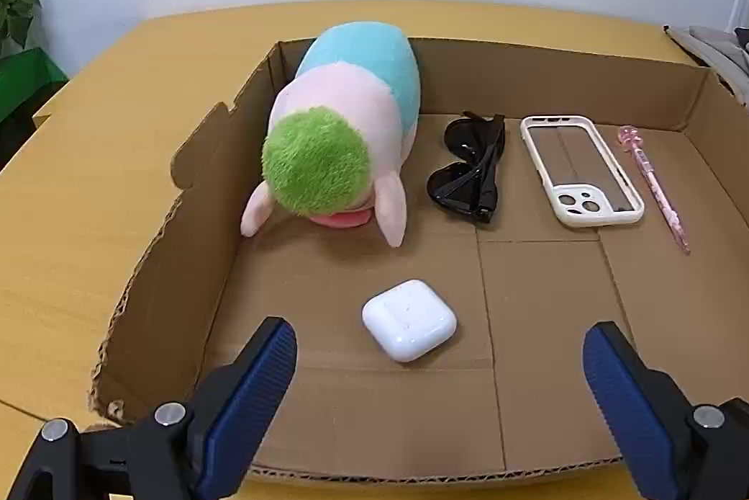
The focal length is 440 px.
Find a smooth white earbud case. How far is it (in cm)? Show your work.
Position in the image: (406, 319)
Edges: (377, 340), (440, 298)
Span in pixels = sqrt((440 - 377)**2 + (340 - 298)**2) = 76 px
Actual span ~ 4.2 cm
Depth = focal length * actual span / span in pixels = 440 * 4.2 / 76 = 24.3 cm
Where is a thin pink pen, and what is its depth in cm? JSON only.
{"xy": [629, 137], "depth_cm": 40.3}
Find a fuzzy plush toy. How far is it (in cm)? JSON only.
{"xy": [342, 127], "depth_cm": 23.8}
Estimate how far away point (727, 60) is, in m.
0.609
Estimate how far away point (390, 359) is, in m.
0.235
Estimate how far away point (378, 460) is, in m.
0.191
